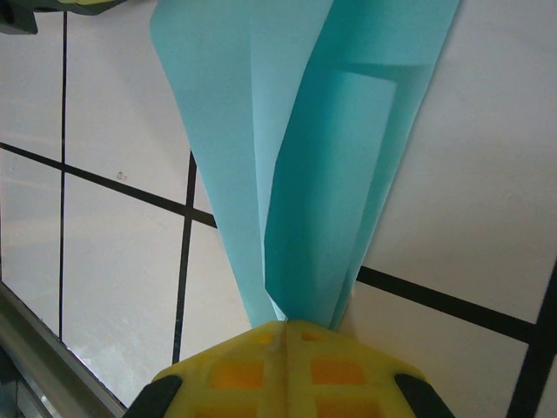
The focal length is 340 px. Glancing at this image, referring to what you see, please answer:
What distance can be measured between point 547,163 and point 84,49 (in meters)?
0.175

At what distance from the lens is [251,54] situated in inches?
3.63

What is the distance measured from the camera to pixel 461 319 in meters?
0.070

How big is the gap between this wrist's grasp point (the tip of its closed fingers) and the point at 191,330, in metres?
0.045

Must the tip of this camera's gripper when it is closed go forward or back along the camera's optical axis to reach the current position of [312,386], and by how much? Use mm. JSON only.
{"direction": "back", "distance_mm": 33}

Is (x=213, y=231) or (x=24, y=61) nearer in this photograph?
(x=213, y=231)

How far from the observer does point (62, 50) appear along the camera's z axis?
16.5cm

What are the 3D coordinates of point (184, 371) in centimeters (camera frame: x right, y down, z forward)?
(-1.8, 3.1, 6.6)

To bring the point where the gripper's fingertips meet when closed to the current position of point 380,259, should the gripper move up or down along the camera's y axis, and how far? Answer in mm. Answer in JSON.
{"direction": "up", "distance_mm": 24}

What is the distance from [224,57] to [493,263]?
0.086 m

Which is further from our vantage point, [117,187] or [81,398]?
[81,398]

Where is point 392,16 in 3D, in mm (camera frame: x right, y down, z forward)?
(24, -41, 71)

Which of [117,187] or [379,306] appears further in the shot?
[117,187]

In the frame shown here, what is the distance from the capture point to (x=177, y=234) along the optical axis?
0.123 m

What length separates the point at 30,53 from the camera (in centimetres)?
18.7

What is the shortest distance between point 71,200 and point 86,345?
75 millimetres

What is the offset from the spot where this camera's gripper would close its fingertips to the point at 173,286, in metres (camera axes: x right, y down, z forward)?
(-0.041, -0.007, 0.034)

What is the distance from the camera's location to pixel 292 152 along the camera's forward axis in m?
0.087

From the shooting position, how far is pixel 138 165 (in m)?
0.134

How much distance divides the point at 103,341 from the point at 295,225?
130 millimetres

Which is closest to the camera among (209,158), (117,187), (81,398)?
(209,158)

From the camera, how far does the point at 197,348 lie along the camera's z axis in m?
0.122

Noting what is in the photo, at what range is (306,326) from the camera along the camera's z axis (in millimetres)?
85

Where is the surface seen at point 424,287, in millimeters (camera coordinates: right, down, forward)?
(32, 16, 74)

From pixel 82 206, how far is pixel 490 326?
171 mm

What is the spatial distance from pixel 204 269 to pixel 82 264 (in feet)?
0.301

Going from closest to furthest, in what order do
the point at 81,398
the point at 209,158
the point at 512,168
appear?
the point at 512,168
the point at 209,158
the point at 81,398
